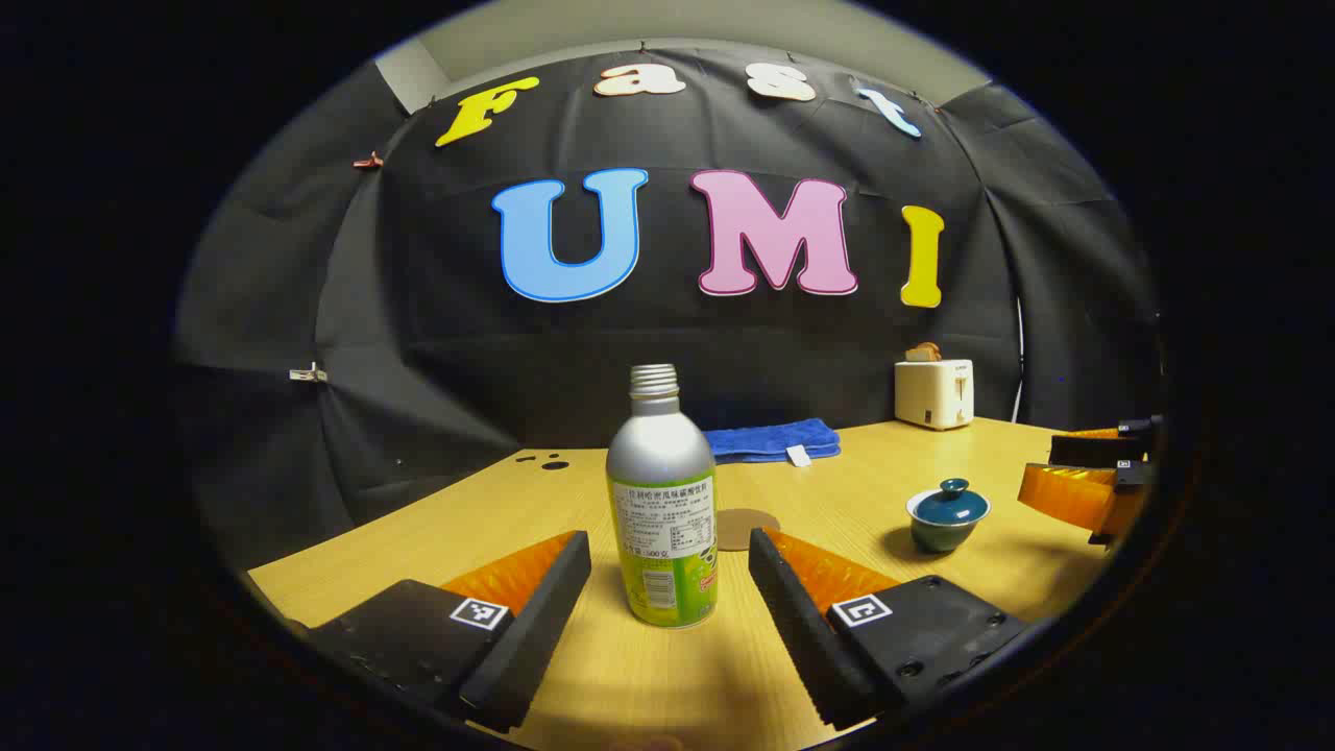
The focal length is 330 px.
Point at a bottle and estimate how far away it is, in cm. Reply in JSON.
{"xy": [664, 521], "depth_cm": 16.7}
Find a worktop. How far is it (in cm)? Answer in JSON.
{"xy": [438, 543], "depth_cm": 28.1}
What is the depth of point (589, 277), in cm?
60.5
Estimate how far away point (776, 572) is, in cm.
10.7
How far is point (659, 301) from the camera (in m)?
0.628
